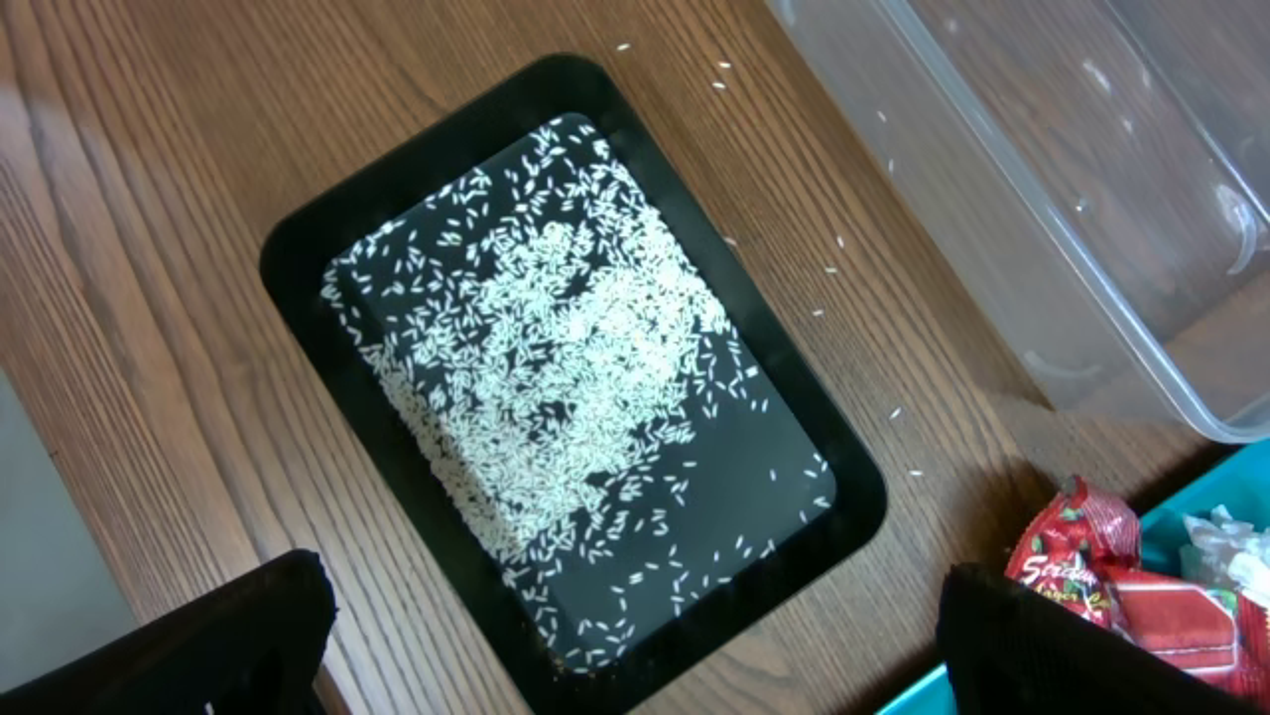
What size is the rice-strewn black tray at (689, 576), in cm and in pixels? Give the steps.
Physical size ≈ 27.6 cm
Edges: (415, 140), (733, 634)
Size in pixels = √((733 − 415)² + (634 − 140)²) = 588 px
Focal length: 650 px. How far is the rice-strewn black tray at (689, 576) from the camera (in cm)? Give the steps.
Distance = focal length × physical size / size in pixels = 650 × 27.6 / 588 = 30.5 cm
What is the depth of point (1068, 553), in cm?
29.2
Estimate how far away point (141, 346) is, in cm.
32.7
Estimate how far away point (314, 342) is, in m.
0.308
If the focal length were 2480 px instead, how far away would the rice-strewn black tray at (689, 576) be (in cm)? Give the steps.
Distance = focal length × physical size / size in pixels = 2480 × 27.6 / 588 = 116.4 cm
